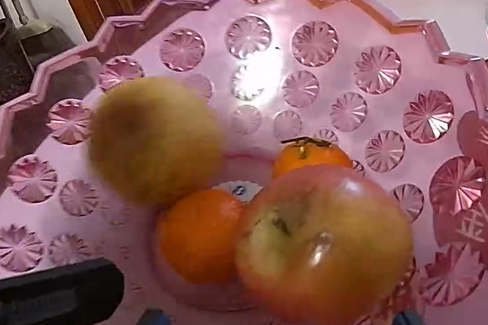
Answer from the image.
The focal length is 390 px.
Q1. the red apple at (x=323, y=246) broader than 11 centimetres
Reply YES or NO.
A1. NO

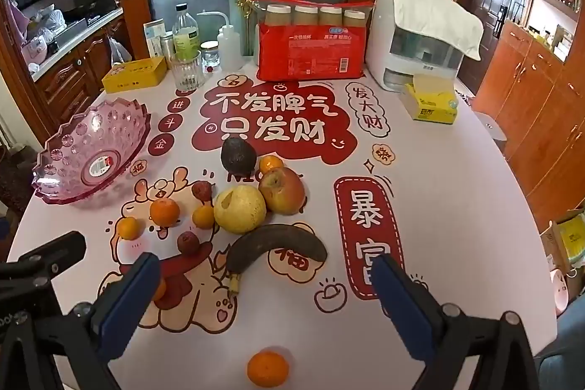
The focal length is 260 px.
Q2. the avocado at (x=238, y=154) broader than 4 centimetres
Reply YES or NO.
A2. YES

